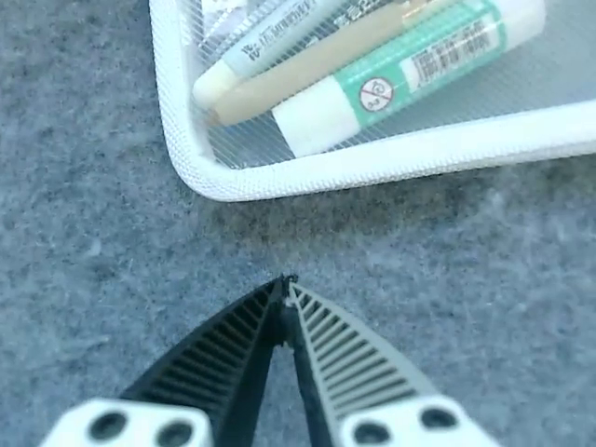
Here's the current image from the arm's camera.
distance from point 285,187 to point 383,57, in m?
0.047
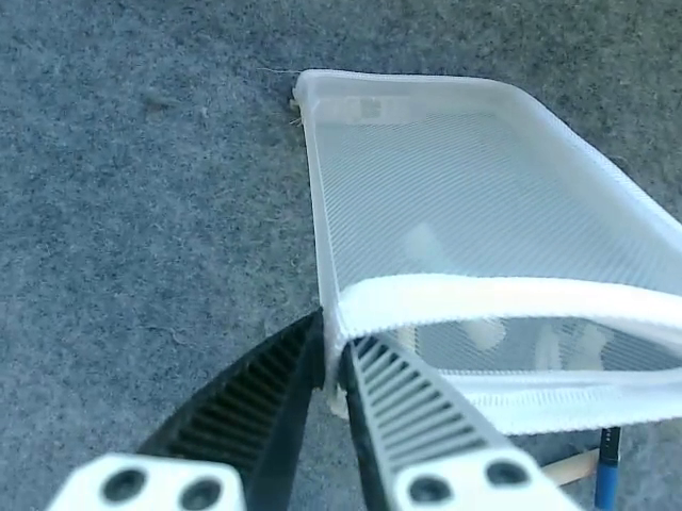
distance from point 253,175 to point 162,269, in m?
0.079
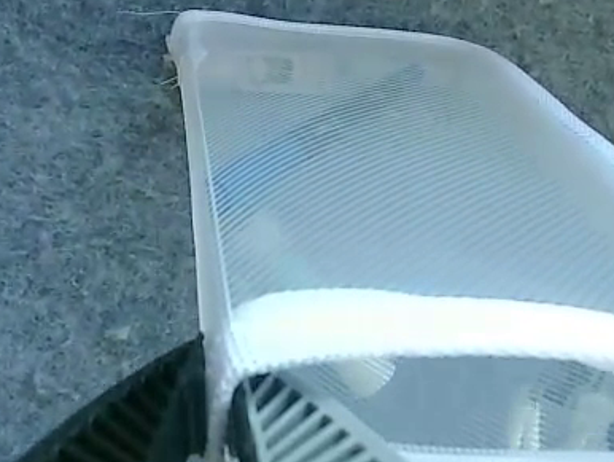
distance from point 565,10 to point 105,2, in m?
0.194
